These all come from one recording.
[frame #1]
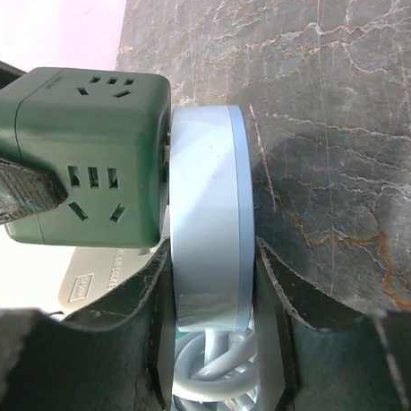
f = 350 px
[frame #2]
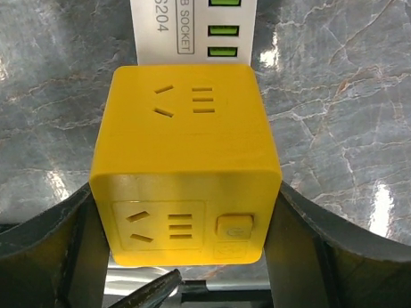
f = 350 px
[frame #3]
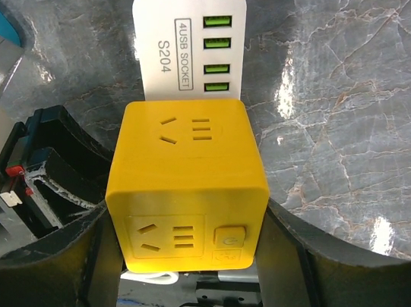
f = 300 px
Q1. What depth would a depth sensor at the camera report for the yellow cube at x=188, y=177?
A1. I'd say 10.7 centimeters.

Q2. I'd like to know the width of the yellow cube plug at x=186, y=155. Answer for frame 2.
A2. 5.8 centimeters or so.

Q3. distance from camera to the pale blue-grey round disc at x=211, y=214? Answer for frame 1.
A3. About 11.4 centimeters from the camera.

